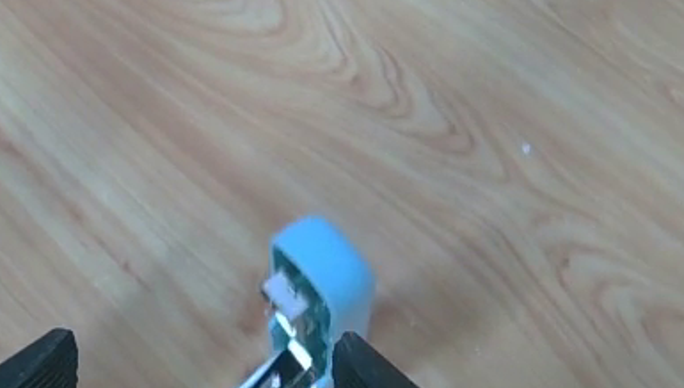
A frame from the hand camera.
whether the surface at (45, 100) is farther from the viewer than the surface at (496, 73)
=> yep
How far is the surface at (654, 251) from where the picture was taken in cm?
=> It's 28.4 cm away.
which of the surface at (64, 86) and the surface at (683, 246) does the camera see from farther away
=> The surface at (64, 86) lies farther out.
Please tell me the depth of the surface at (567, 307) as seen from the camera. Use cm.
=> 28.5 cm from the camera.
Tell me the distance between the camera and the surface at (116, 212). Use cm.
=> 34.0 cm from the camera.
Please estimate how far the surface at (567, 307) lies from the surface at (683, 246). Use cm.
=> The distance is about 4.3 cm.
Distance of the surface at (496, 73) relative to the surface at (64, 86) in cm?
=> It's about 20.2 cm.
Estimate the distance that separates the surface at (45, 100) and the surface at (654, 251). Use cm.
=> 27.6 cm
